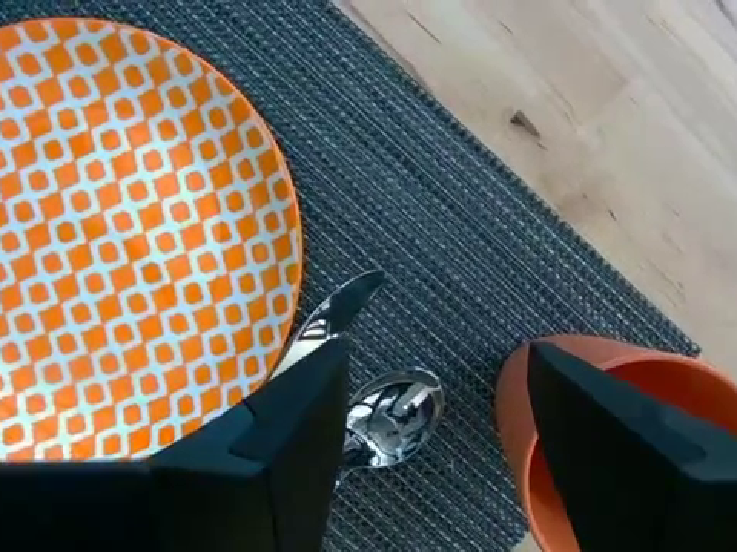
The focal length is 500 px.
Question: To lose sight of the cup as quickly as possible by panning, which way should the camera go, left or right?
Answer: left

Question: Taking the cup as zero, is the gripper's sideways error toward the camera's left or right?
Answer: left

